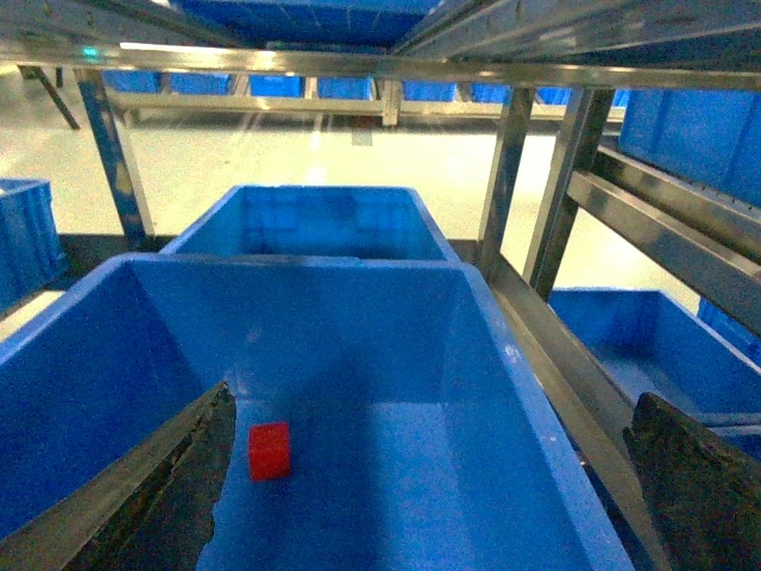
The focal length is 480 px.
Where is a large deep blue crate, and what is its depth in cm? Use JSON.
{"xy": [434, 460], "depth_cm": 46.9}
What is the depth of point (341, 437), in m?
0.491
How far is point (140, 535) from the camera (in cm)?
6.8
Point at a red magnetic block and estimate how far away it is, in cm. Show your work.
Location: (268, 440)
Edge pixels: (269, 424), (269, 478)
Apparent size = 478 − 424 = 54 px
Actual size ≈ 4.8 cm
Depth = focal length × actual size ÷ apparent size = 480 × 4.8 ÷ 54 = 42.7 cm
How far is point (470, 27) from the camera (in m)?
0.259
